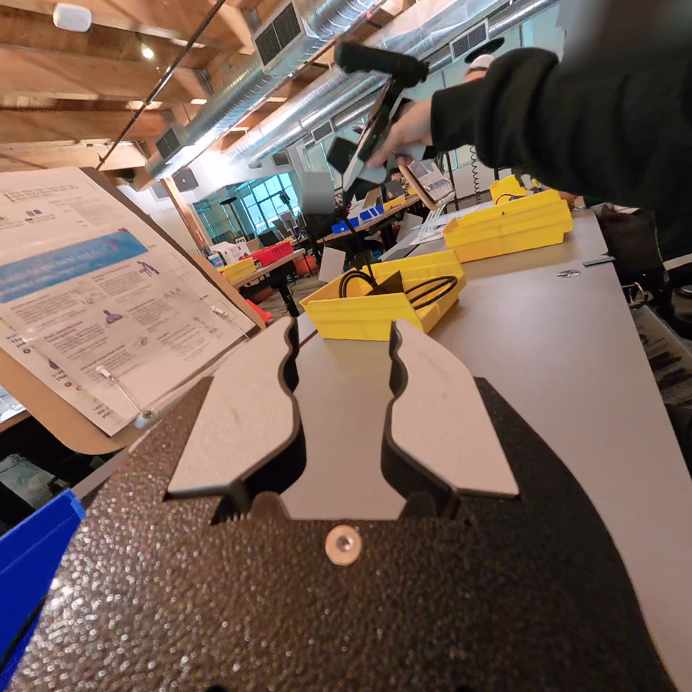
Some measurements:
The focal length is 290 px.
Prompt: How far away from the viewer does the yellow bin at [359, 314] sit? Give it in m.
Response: 0.564

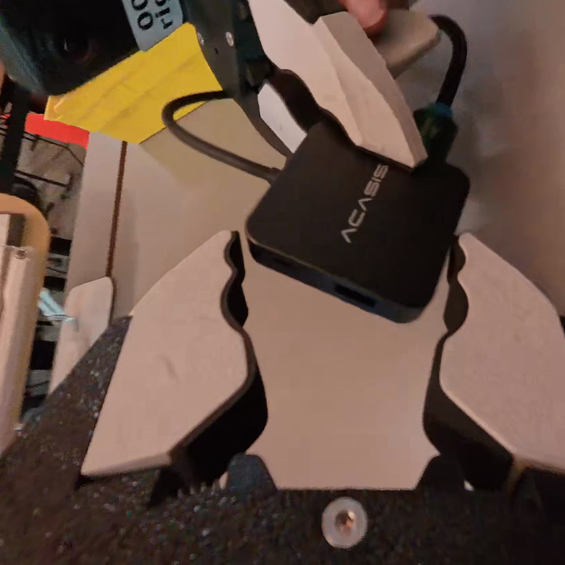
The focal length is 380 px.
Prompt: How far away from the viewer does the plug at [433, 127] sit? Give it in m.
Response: 0.131

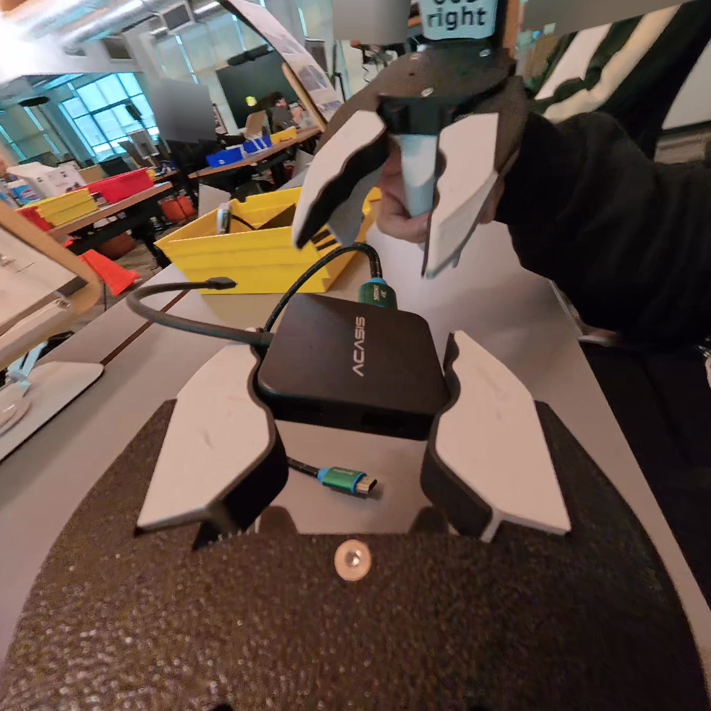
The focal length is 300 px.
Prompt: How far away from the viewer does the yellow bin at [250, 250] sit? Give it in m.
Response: 0.418

